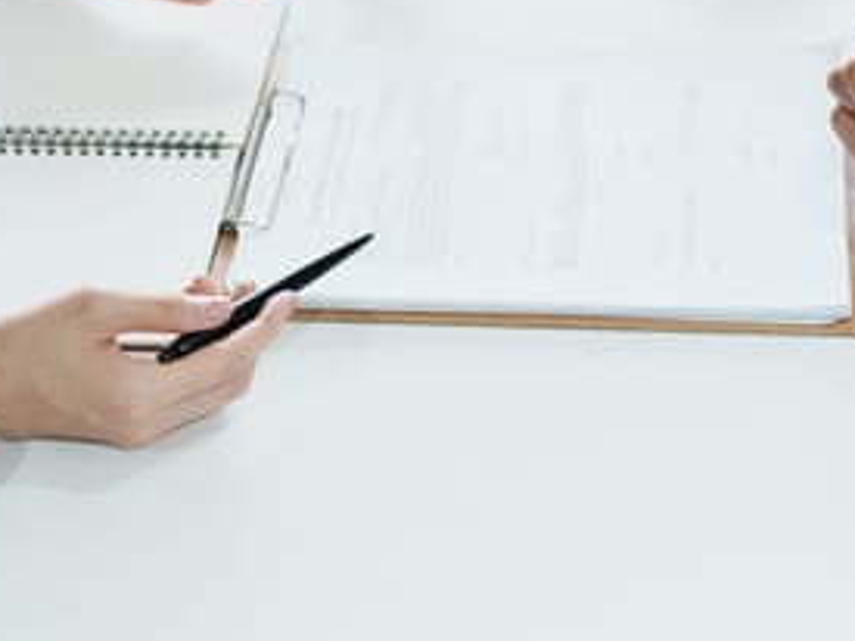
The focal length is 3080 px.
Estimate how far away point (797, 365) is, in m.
1.266
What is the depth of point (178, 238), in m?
1.307
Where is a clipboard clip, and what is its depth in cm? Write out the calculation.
Location: (265, 163)
Endpoints: (234, 228), (293, 91)
Size in pixels = √((293 − 234)² + (228 − 91)²) = 149 px
Real size ≈ 6.5 cm
Depth = focal length × real size / size in pixels = 3080 × 6.5 / 149 = 134.4 cm
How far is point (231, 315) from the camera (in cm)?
125.2
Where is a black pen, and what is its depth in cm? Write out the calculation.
Location: (259, 303)
Endpoints: (160, 362), (371, 234)
Size in pixels = √((371 − 160)² + (362 − 234)²) = 247 px
Real size ≈ 10.0 cm
Depth = focal length × real size / size in pixels = 3080 × 10.0 / 247 = 124.7 cm
